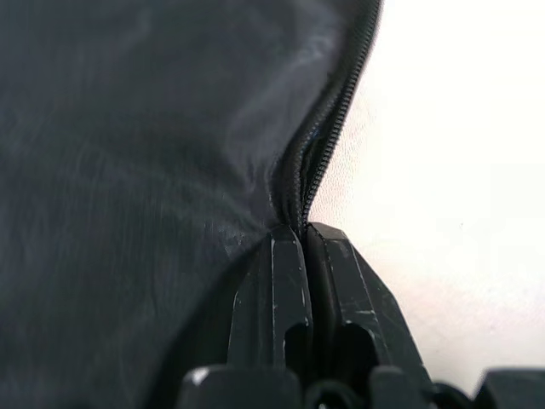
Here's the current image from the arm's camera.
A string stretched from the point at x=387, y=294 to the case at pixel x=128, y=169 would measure 0.081 meters.
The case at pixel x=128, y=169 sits 0.102 meters from the camera.
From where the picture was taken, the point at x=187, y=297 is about 0.091 meters away.
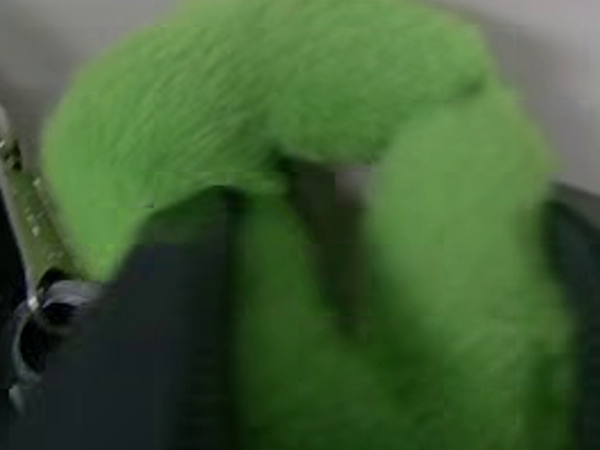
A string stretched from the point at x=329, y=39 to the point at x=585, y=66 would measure 0.043 meters.
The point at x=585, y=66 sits 0.119 meters from the camera.
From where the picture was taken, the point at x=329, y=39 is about 0.094 meters away.
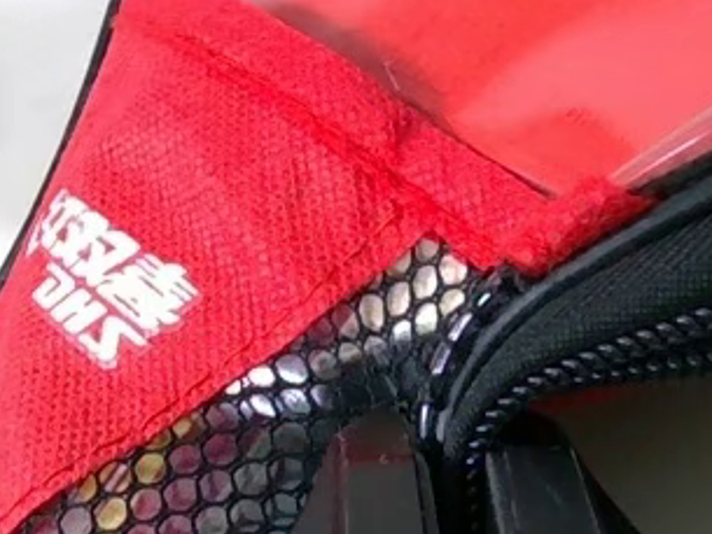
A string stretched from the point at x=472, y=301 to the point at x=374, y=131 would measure 0.027 meters.
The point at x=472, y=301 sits 0.088 meters from the camera.
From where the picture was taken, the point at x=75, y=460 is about 0.109 meters away.
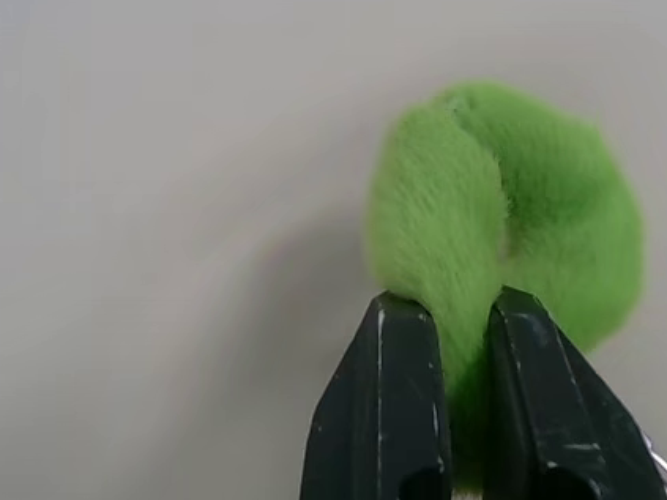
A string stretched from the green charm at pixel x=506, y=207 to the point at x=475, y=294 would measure 0.023 meters.
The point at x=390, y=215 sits 0.092 meters from the camera.
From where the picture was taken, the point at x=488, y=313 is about 0.083 meters away.
